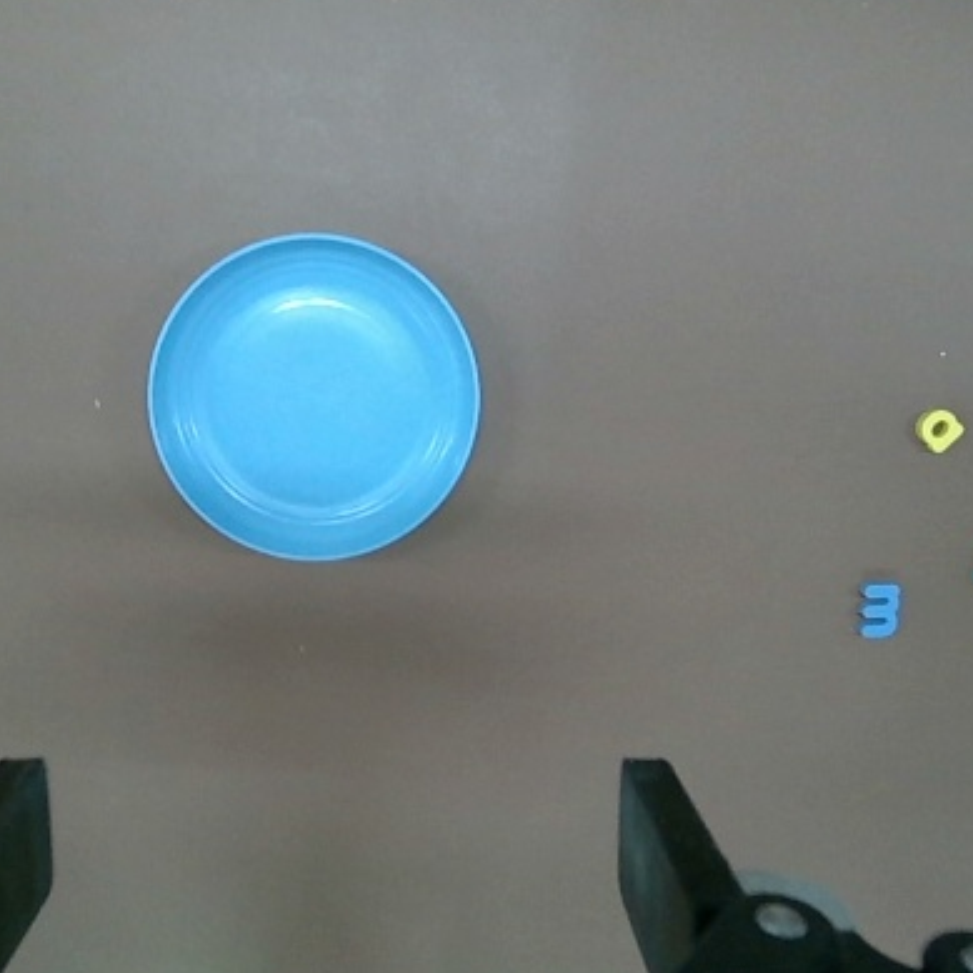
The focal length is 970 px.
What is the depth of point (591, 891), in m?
0.663
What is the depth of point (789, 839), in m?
0.666
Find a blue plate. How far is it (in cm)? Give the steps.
Location: (316, 376)
Opposite edges: (198, 282), (429, 513)
Size in pixels = √((429 - 198)² + (513 - 282)²) = 327 px
Physical size ≈ 19.7 cm
Distance = focal length · physical size / size in pixels = 970 · 19.7 / 327 = 58.4 cm
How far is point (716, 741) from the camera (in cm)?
65.3
